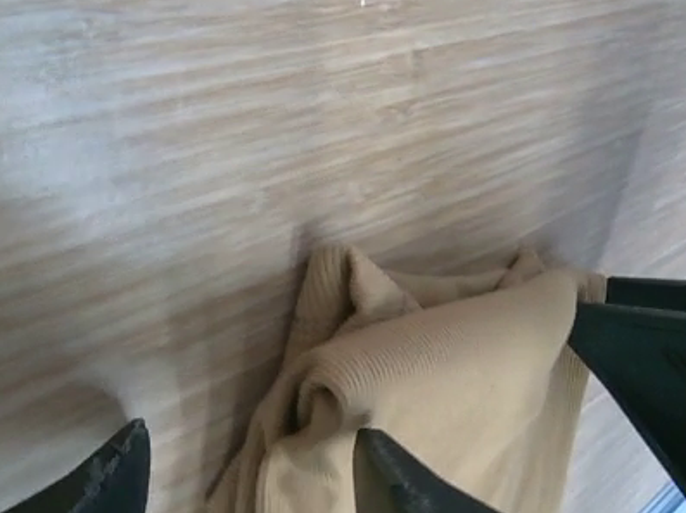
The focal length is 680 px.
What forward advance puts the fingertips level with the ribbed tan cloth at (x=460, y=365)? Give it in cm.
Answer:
2.7 centimeters
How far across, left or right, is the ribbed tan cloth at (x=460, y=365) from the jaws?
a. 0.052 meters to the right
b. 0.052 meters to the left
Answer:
a. 0.052 meters to the right
